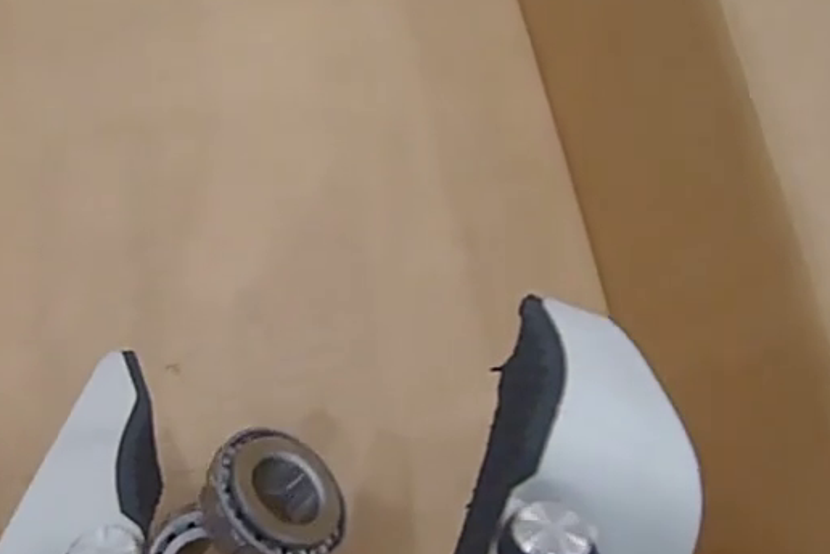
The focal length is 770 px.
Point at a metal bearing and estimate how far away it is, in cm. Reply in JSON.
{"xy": [271, 500], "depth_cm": 18.3}
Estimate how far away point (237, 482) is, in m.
0.178
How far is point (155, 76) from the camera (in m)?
0.225
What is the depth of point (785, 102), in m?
0.154
